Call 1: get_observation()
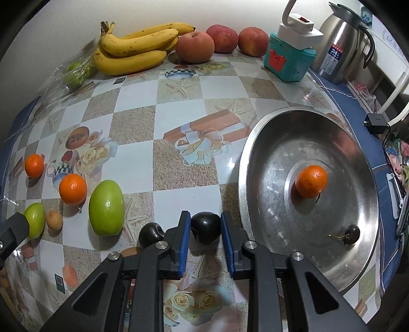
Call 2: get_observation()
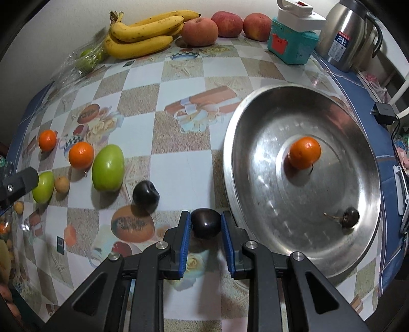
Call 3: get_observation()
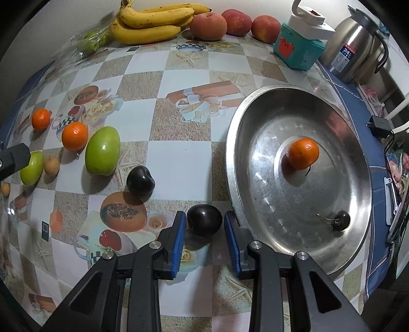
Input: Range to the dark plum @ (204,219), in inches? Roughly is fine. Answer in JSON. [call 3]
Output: {"estimate_in": 5}
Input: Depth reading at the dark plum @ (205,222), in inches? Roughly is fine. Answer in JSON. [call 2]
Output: {"estimate_in": 5}
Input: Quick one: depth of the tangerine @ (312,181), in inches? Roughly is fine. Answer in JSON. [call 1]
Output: {"estimate_in": 5}
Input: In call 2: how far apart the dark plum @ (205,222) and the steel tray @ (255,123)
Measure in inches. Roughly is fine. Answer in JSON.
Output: {"estimate_in": 4}
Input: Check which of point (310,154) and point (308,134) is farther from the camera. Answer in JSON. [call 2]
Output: {"estimate": "point (308,134)"}
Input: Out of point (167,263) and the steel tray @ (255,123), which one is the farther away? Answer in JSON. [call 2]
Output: {"estimate": "steel tray @ (255,123)"}
